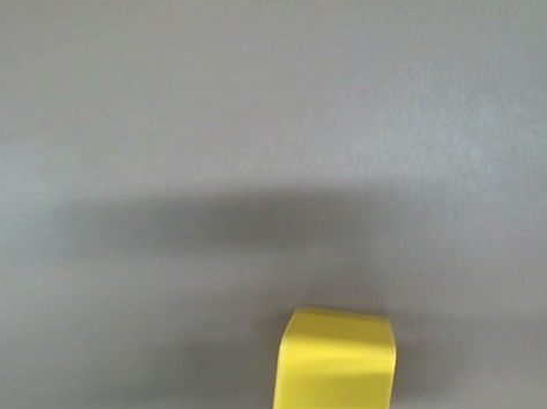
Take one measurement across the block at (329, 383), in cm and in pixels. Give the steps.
Real span: about 4.9 cm
Opposite edges: (276, 376), (391, 391)
Apparent span = sqrt((391 - 276)^2 + (391 - 376)^2) = 116 px
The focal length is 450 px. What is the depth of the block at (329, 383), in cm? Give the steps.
Distance = focal length * real span / apparent span = 450 * 4.9 / 116 = 19.0 cm
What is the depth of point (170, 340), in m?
0.243
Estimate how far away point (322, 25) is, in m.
0.213
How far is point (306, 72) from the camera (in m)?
0.217
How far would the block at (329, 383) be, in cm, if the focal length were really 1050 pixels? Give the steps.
Distance = focal length * real span / apparent span = 1050 * 4.9 / 116 = 44.4 cm
